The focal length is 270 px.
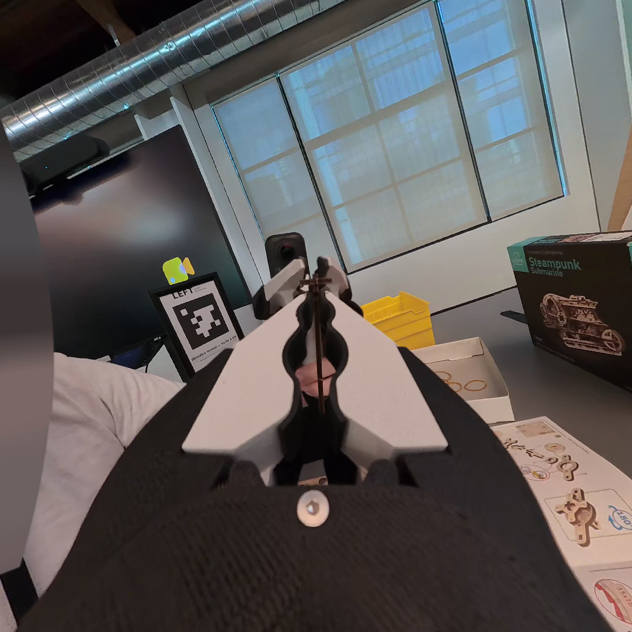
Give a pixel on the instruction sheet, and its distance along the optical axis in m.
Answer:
(570, 486), 0.217 m

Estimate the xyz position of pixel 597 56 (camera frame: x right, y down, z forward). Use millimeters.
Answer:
(2299, -2116, 2241)

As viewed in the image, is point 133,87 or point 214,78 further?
point 214,78

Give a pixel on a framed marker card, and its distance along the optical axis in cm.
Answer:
(200, 320), 92.6 cm

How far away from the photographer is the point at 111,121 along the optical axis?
2.62m

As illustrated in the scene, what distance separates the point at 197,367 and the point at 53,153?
55.69 inches

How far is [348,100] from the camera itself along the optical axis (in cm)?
269.9

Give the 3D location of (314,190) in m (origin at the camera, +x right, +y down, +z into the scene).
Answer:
(-0.015, -1.317, 2.882)

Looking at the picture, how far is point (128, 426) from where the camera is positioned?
369 mm

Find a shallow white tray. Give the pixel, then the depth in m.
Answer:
(485, 380), 0.407 m

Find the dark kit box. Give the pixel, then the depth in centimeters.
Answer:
(584, 309), 31.6 centimeters

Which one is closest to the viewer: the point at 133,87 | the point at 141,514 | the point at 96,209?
the point at 141,514

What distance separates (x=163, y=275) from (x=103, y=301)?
16.02 inches

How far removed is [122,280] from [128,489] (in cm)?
187.2

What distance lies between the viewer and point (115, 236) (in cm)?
152.2

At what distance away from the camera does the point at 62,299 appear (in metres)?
1.61

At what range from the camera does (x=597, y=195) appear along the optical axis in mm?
2634

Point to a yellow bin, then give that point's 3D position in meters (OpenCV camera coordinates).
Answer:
[401,320], at (0.167, 0.010, 0.537)

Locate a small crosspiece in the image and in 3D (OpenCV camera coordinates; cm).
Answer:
(314, 281), at (-0.1, -2.0, 16.0)

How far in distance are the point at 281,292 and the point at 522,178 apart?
3.54m

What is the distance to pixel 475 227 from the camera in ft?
9.26

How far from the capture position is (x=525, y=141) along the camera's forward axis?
104.89 inches

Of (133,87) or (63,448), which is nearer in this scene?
(63,448)
